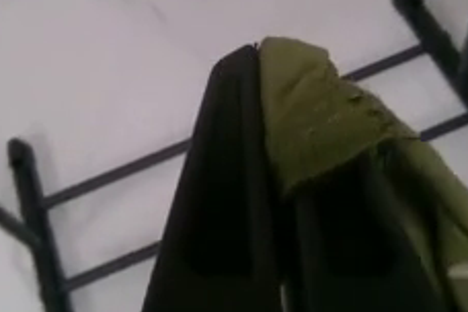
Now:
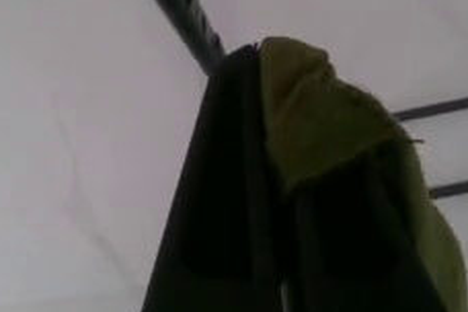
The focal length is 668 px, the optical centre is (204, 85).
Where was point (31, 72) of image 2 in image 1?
out of view
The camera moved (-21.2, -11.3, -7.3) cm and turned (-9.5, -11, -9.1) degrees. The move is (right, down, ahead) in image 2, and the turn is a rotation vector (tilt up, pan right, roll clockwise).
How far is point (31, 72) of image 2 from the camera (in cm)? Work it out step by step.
In image 1: out of view, so can't triangulate
Depth by eye ≈ 141.5 cm
